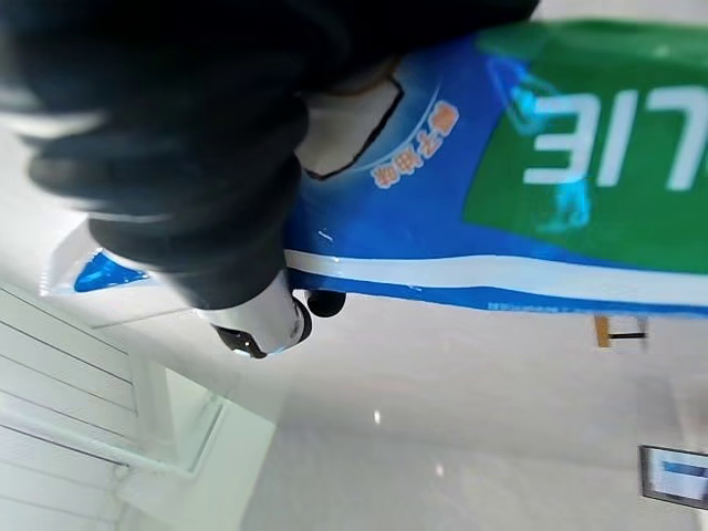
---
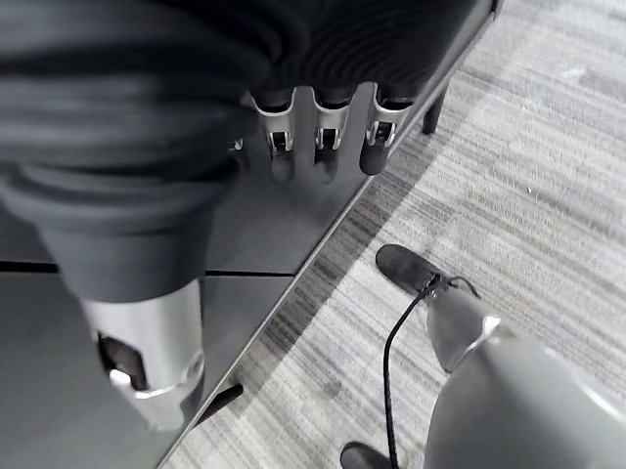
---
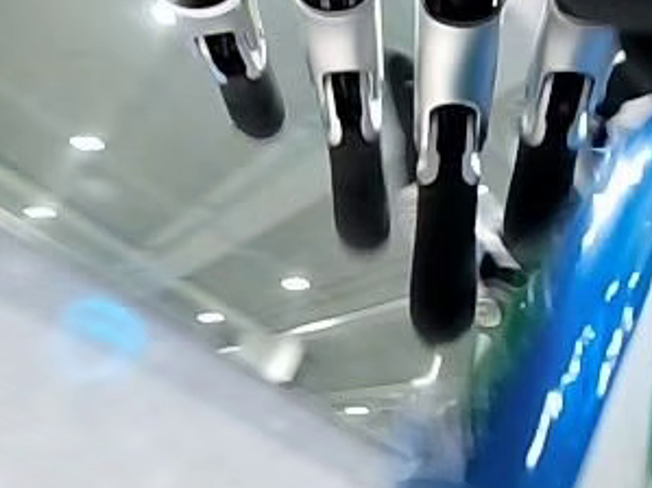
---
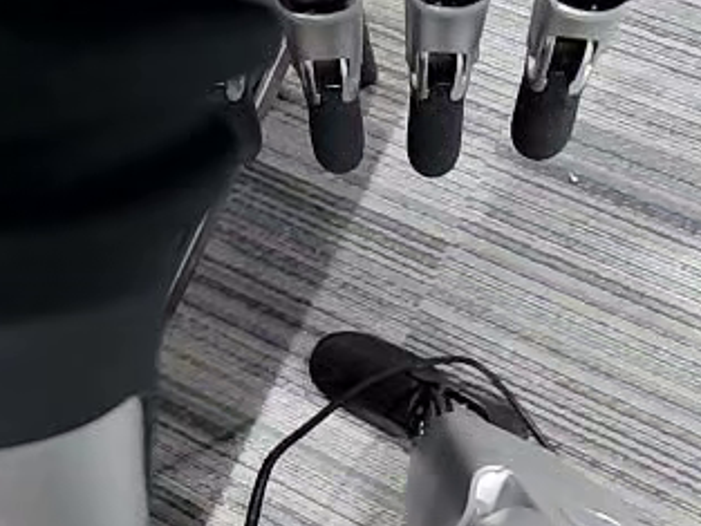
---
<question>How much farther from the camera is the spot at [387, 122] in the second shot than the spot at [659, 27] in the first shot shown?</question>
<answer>6.9 cm</answer>
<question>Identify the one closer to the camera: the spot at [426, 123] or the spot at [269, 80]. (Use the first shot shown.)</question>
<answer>the spot at [269, 80]</answer>
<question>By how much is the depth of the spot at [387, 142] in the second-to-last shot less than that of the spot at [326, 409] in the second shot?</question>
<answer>37.8 cm</answer>
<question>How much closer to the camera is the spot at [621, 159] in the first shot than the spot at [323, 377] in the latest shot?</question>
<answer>48.2 cm</answer>
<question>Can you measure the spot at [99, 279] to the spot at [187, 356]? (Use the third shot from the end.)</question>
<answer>about 3.0 cm</answer>
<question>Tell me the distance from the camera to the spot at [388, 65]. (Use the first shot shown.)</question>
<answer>about 9.7 cm</answer>
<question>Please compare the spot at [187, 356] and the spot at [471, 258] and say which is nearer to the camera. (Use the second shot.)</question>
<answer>the spot at [187, 356]</answer>
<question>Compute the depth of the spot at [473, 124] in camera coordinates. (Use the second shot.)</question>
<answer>about 60.0 cm</answer>
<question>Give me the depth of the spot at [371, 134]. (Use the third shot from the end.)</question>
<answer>about 15.3 cm</answer>
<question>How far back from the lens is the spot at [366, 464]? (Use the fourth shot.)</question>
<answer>about 56.2 cm</answer>
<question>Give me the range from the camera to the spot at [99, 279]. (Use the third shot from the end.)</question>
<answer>about 6.1 cm</answer>
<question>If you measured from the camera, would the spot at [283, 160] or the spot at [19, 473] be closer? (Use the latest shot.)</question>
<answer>the spot at [19, 473]</answer>
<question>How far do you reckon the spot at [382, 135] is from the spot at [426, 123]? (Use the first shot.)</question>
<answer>about 1.4 cm</answer>
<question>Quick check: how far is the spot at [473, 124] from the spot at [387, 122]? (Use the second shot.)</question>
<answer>about 57.8 cm</answer>
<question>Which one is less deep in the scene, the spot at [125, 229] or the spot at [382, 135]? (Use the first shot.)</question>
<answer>the spot at [125, 229]</answer>
